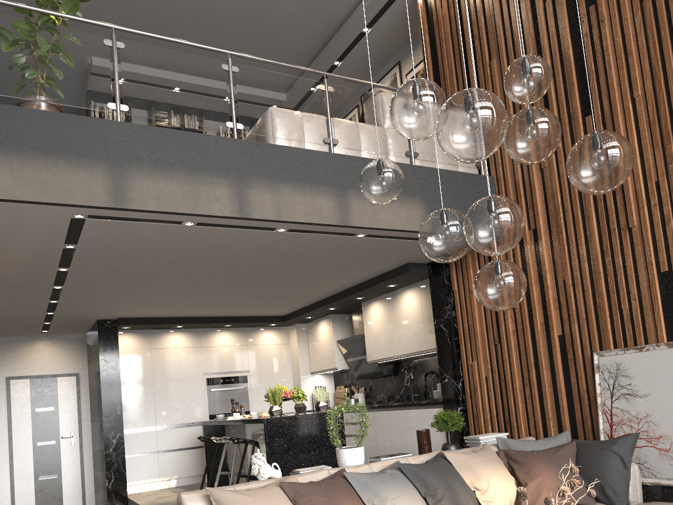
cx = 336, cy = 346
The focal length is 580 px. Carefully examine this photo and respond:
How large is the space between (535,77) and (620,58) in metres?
2.99

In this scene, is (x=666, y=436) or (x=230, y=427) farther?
(x=230, y=427)

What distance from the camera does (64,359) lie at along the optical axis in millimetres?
8786

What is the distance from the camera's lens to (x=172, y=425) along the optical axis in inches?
331

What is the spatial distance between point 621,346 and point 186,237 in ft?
11.4

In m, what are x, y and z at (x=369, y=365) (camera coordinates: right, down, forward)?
(0.46, 0.27, 8.11)

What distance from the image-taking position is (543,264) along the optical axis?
16.5ft

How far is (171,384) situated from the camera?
846 centimetres

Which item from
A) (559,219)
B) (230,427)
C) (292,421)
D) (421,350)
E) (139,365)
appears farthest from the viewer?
(139,365)

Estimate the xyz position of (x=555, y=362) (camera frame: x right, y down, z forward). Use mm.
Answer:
(1882, 141, 4941)

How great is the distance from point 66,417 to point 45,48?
20.3 feet

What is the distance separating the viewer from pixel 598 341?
462 cm

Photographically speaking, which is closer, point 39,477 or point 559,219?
point 559,219

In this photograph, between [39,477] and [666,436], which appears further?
[39,477]

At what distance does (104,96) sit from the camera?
3.89m

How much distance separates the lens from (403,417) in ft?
22.2

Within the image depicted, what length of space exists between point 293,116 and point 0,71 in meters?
2.03

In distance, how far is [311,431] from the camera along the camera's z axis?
5976mm

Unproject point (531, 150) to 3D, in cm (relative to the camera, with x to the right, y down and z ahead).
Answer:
(82, -83, 243)

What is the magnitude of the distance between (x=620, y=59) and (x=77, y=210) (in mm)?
4077

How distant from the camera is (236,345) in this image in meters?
9.02

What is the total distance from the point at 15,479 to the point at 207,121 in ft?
21.3

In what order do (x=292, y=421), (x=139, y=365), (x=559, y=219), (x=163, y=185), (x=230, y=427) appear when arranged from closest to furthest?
(x=163, y=185)
(x=559, y=219)
(x=292, y=421)
(x=230, y=427)
(x=139, y=365)
